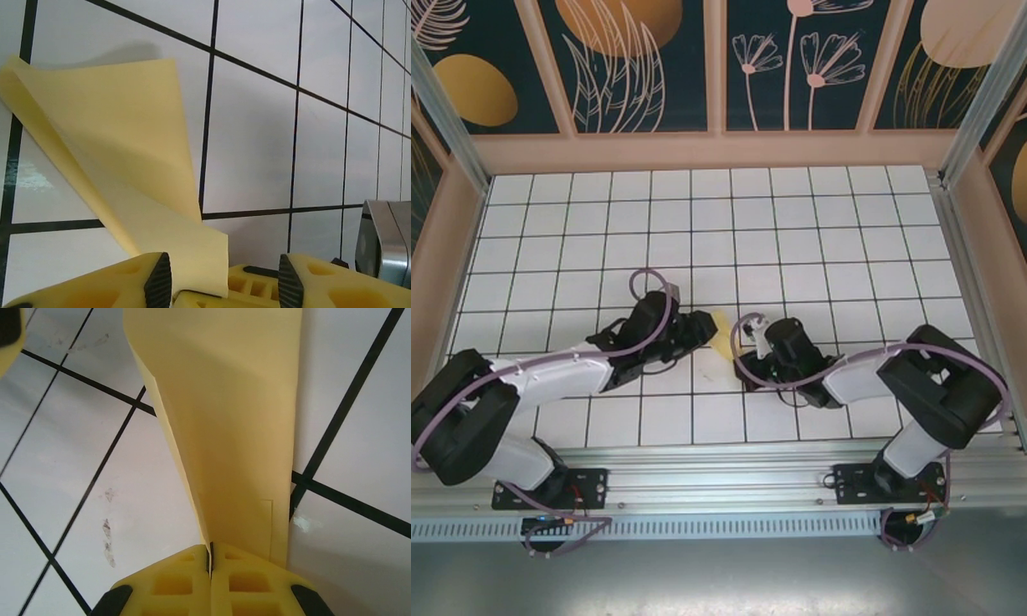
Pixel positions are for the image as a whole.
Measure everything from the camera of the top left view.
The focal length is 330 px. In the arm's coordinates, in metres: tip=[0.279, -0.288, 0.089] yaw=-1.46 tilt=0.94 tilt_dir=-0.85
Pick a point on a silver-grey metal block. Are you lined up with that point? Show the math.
Silver-grey metal block: at (393, 241)
Going straight down, the gripper lands at: (91, 226)
Offset right in the picture ≈ 0.070 m
Offset up in the picture ≈ -0.003 m
Picture right, in the arm's axes = (cos(yaw), sin(yaw)) = (cos(-1.46), sin(-1.46)) = (0.111, -0.994)
Picture up, in the arm's axes = (-sin(yaw), cos(yaw)) = (0.994, 0.111)
Move = offset right · picture right + offset up · picture up = 0.070 · (0.111, -0.994) + (-0.003) · (0.994, 0.111) = (0.005, -0.070) m
Target = tip + move = (0.279, -0.288) + (0.005, -0.070) = (0.284, -0.358) m
Length of the move = √(0.005² + (-0.070)²) = 0.070 m
Lined up (within 0.02 m)? 0.070 ≥ 0.02, so no
